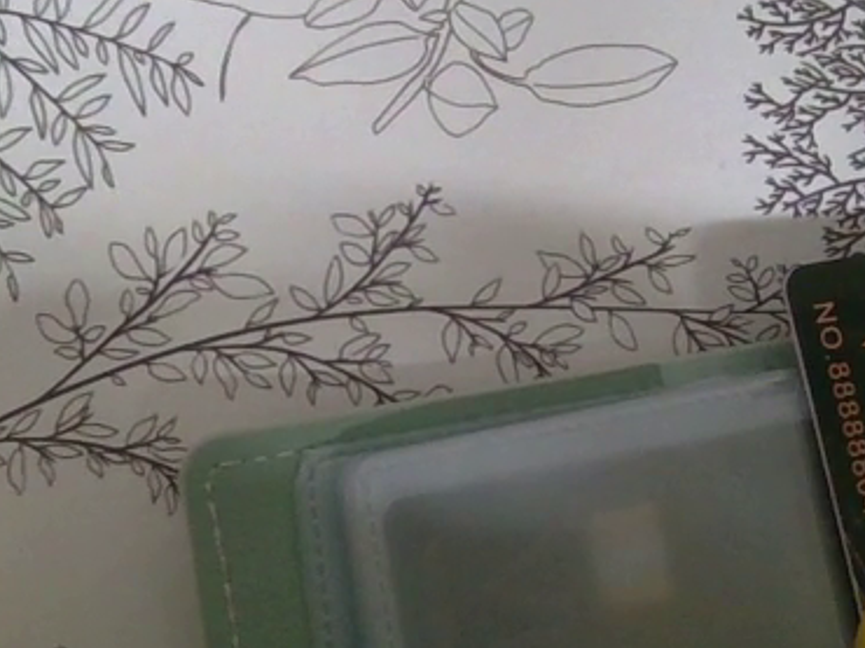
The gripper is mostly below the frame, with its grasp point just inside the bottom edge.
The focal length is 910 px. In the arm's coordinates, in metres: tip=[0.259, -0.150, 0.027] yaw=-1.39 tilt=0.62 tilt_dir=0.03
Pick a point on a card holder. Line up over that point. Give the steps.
Card holder: at (524, 628)
Spot straight below the gripper: (402, 634)
Gap right in the picture ≈ 0.013 m
Gap up in the picture ≈ 0.001 m
Picture right, in the arm's axes = (cos(yaw), sin(yaw)) = (cos(-1.39), sin(-1.39)) = (0.180, -0.984)
Picture up, in the arm's axes = (-sin(yaw), cos(yaw)) = (0.984, 0.180)
Move = gap right × picture right + gap up × picture up = 0.013 × (0.180, -0.984) + 0.001 × (0.984, 0.180) = (0.003, -0.013) m
Target = tip + move = (0.259, -0.150) + (0.003, -0.013) = (0.262, -0.163) m
Length of the move = √(0.003² + (-0.013)²) = 0.013 m
Lined up to begin with (within 0.02 m)? 0.013 < 0.02, so yes
